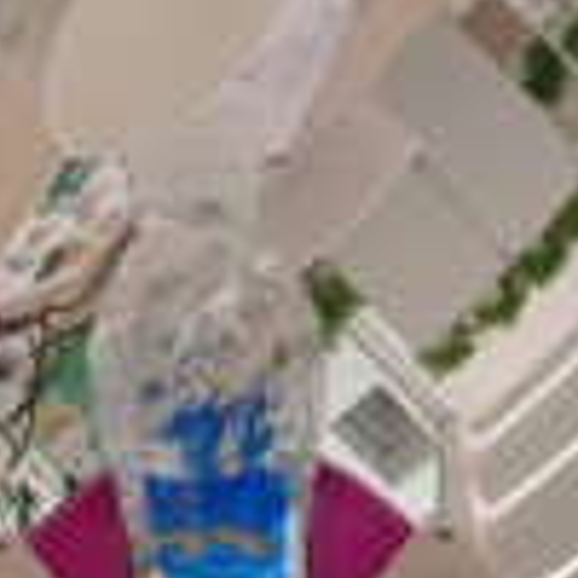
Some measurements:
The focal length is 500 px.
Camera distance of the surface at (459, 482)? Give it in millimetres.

Somewhere near 6067 millimetres.

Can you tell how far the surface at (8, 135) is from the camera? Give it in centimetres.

About 23.0 centimetres from the camera.

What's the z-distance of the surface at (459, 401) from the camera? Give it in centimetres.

About 679.1 centimetres.

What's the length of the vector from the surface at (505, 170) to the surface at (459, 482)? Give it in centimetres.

The distance is about 478.7 centimetres.

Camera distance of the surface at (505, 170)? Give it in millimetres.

Its depth is about 2668 millimetres.

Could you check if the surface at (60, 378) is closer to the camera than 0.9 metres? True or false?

True

